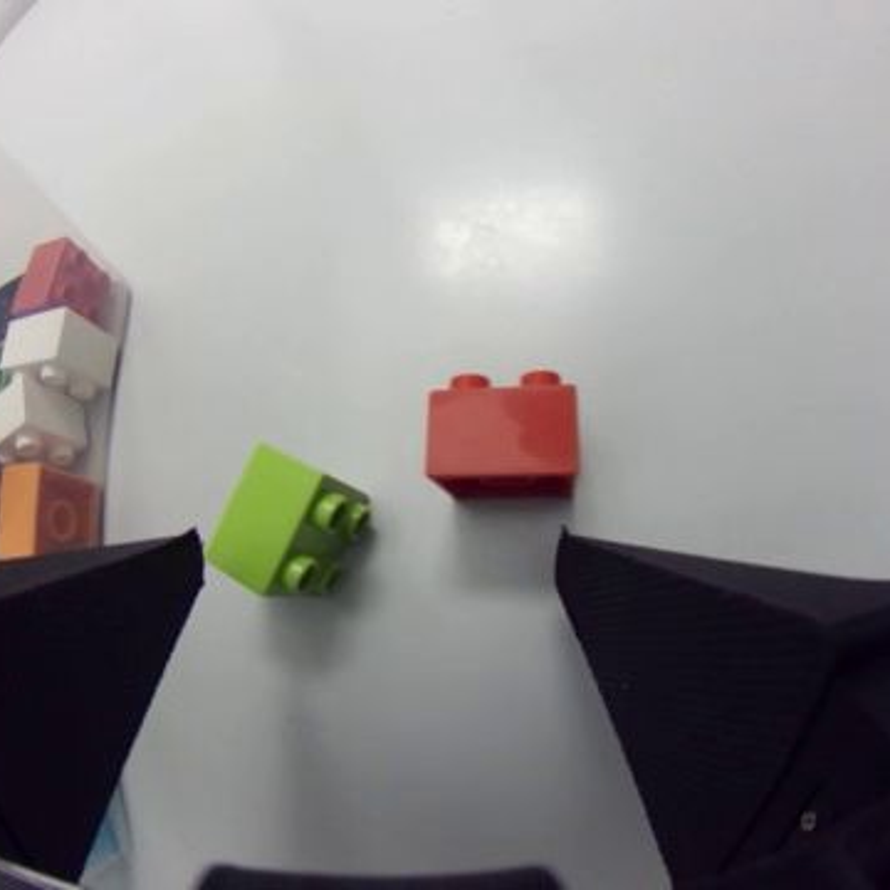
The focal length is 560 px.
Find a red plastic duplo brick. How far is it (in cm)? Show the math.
Position in the image: (500, 438)
Endpoints: (426, 435), (577, 435)
Size in pixels = 577 - 426 = 151 px
Real size ≈ 3.2 cm
Distance = focal length × real size / size in pixels = 560 × 3.2 / 151 = 11.9 cm
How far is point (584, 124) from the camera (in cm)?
16.7
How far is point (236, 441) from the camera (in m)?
0.17
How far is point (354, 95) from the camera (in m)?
0.20
